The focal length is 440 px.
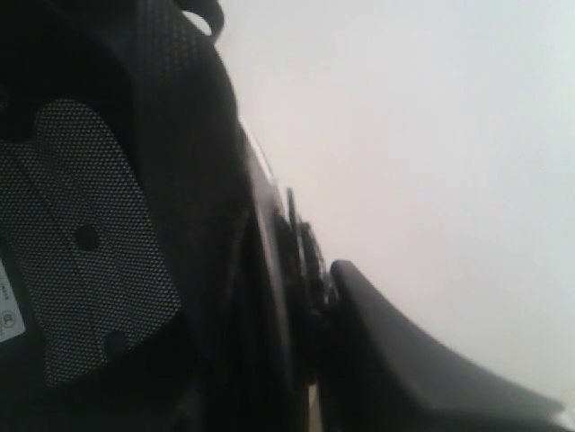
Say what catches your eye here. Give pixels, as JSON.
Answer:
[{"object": "white label", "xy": [10, 310]}, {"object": "round side pivot", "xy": [305, 253]}, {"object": "helmet", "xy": [181, 108]}, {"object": "grey mesh panel", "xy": [91, 244]}]

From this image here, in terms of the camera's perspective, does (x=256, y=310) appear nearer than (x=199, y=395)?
No

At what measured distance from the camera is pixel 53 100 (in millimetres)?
159

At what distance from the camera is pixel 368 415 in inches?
2.83

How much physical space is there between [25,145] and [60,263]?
0.045 meters

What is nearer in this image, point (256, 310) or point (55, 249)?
point (256, 310)

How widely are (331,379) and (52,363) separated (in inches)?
4.58

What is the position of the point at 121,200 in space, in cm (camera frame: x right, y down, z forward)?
(-6.0, 0.2, 16.1)

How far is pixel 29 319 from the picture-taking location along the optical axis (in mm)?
164

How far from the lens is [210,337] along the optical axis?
77 millimetres

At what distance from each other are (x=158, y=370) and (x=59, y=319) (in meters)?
0.119

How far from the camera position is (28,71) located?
156 mm

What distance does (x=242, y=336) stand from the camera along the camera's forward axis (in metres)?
0.087

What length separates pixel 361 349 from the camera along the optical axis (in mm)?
79

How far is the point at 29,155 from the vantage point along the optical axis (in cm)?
16.3

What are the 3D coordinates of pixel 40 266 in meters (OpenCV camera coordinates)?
(-0.090, 0.026, 0.164)

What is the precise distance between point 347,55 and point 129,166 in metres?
0.215

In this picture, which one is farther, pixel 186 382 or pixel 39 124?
pixel 39 124
